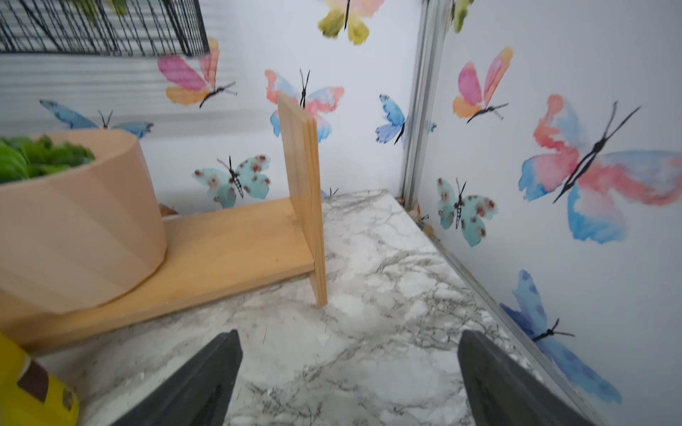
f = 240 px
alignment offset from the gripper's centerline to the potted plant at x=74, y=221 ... left by 199 mm, up by 4 mm
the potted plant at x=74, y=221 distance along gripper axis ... 89 mm
